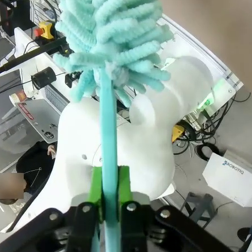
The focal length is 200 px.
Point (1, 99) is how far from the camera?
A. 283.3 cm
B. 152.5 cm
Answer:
A
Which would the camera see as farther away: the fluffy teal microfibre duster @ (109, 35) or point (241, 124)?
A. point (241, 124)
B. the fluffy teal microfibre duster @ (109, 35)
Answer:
A
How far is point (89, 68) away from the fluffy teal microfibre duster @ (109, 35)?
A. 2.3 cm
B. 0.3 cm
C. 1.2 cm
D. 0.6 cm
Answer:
A
